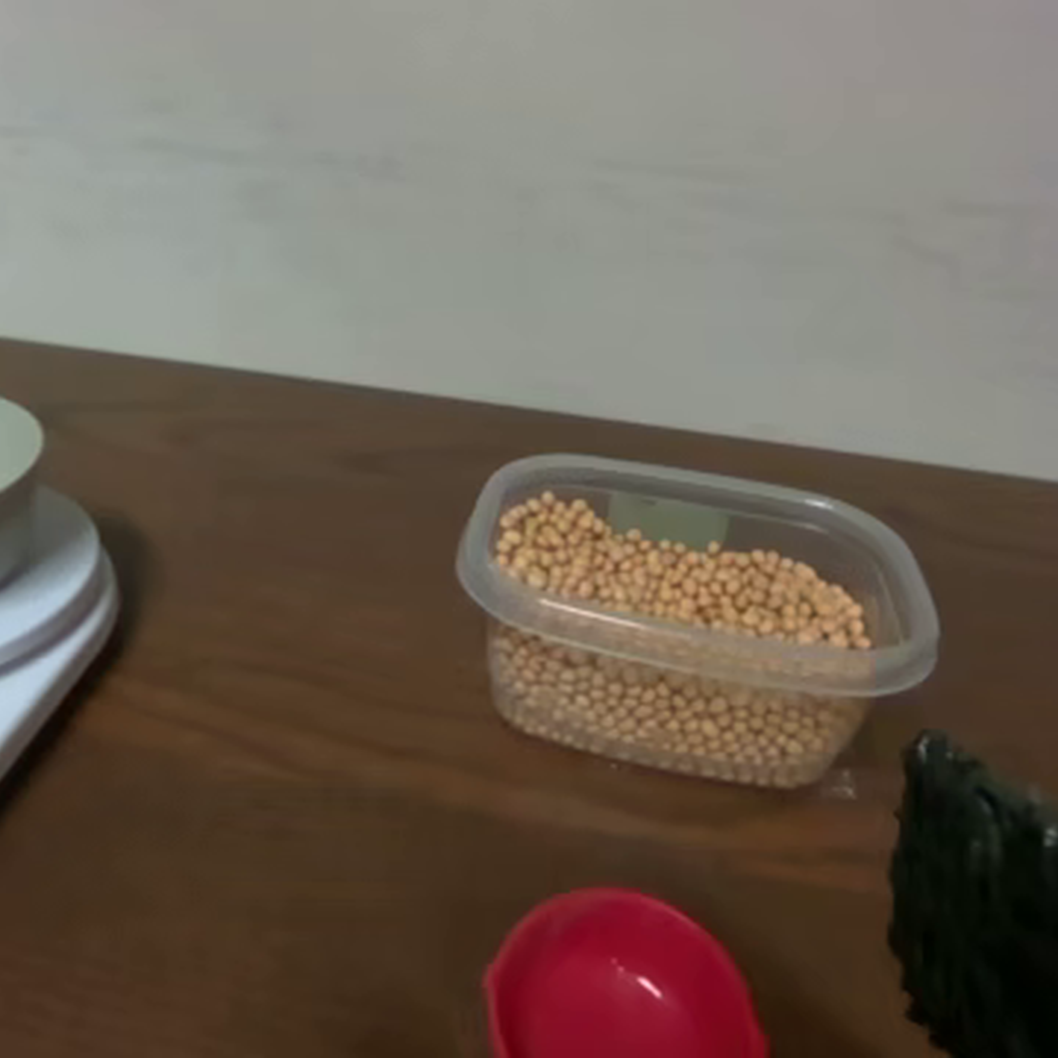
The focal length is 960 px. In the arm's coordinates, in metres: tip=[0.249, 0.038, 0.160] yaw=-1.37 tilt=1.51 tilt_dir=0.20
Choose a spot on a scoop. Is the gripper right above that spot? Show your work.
Scoop: pixel (612, 983)
Where the gripper would land: below the picture
Error right in the picture ≈ 0.067 m
Error up in the picture ≈ 0.101 m
Picture right, in the arm's axes = (cos(yaw), sin(yaw)) = (cos(-1.37), sin(-1.37)) = (0.199, -0.980)
Picture up, in the arm's axes = (-sin(yaw), cos(yaw)) = (0.980, 0.199)
Move = error right × picture right + error up × picture up = 0.067 × (0.199, -0.980) + 0.101 × (0.980, 0.199) = (0.112, -0.046) m
New position = tip + move = (0.249, 0.038) + (0.112, -0.046) = (0.361, -0.008) m
Distance to move = √(0.112² + (-0.046)²) = 0.121 m
Lined up (within 0.02 m)? 0.121 ≥ 0.02, so no
